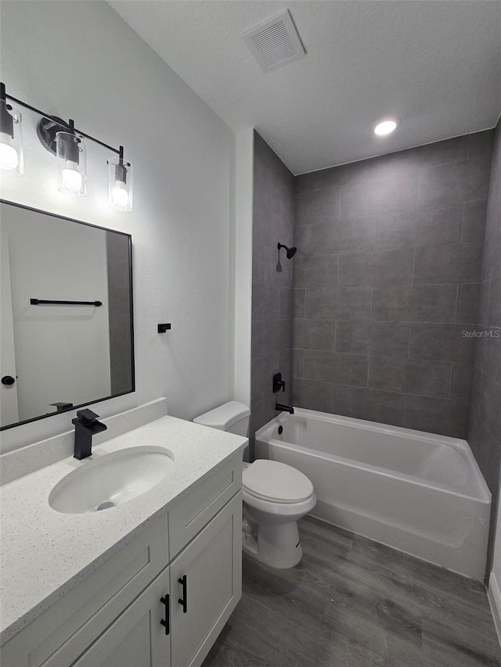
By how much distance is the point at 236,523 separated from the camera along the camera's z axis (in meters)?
1.25

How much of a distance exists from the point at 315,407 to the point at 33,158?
8.58 ft

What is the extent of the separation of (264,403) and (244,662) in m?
1.43

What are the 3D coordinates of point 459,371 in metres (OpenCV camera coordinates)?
(1.60, 0.29, 2.18)

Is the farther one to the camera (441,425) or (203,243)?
(441,425)

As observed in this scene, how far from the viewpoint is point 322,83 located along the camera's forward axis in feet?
5.24

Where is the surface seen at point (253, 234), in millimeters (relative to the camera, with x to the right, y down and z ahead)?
(20, -720, 2076)

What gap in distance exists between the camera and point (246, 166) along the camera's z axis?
2051 mm

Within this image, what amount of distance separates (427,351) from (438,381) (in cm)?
25

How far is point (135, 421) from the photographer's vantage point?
1.37 metres

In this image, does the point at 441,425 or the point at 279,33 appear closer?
the point at 279,33

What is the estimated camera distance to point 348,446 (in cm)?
249

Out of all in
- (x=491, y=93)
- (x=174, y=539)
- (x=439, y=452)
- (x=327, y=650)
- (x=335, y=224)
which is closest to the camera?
(x=174, y=539)

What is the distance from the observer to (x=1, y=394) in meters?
0.93

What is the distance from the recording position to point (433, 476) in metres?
2.14

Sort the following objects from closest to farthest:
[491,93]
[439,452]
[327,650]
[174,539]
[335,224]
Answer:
[174,539]
[327,650]
[491,93]
[439,452]
[335,224]

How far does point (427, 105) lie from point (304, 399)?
238 cm

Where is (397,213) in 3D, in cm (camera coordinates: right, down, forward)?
(120, -98, 232)

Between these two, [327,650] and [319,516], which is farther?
[319,516]

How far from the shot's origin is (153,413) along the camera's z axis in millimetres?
1468

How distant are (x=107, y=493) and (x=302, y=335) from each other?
2.06 m

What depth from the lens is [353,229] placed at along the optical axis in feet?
8.17

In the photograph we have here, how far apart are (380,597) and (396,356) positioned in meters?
1.59
